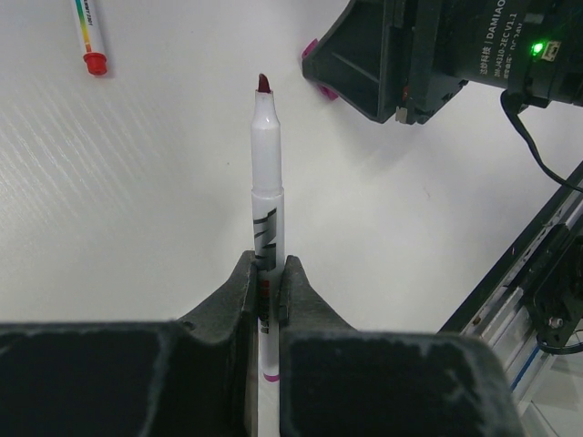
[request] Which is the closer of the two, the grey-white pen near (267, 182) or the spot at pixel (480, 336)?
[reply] The nearer one is the grey-white pen near (267, 182).
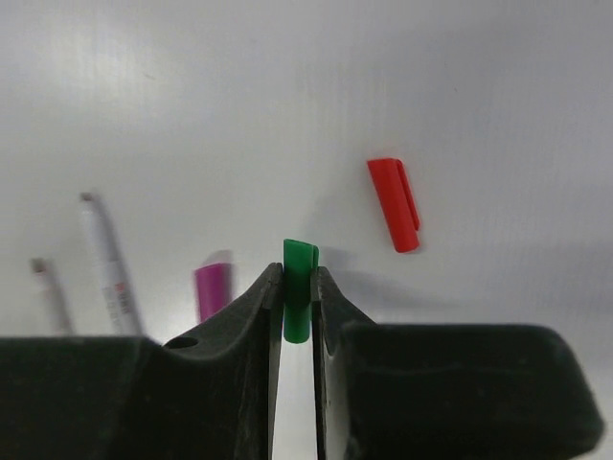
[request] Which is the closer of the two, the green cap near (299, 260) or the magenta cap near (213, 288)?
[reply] The nearer one is the green cap.
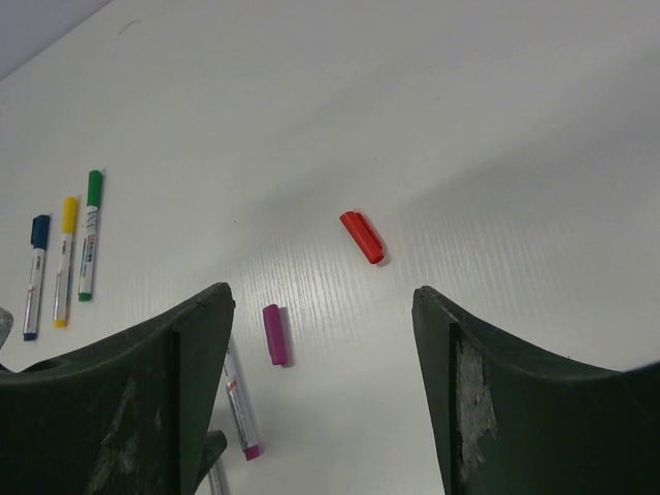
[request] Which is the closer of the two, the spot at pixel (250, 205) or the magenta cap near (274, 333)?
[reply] The nearer one is the magenta cap near (274, 333).
